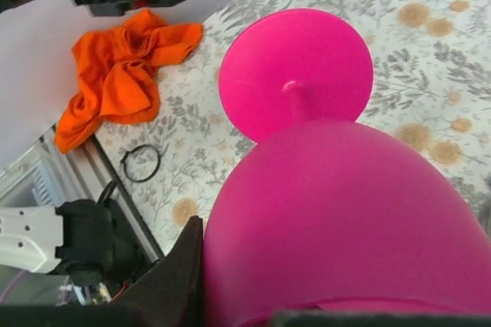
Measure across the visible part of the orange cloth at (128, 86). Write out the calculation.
True size ≈ 15.2 cm
Opposite edges: (108, 30), (142, 122)
Size in pixels = √((142 - 108)² + (122 - 30)²) = 98 px
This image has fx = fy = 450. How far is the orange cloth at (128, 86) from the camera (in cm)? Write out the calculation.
Depth = focal length × true size / size in pixels = 450 × 15.2 / 98 = 69.8 cm
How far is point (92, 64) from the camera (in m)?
0.694
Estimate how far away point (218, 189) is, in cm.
60.6
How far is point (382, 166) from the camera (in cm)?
10.4
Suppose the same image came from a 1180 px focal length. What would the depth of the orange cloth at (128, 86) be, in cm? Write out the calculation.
Depth = focal length × true size / size in pixels = 1180 × 15.2 / 98 = 183.0 cm
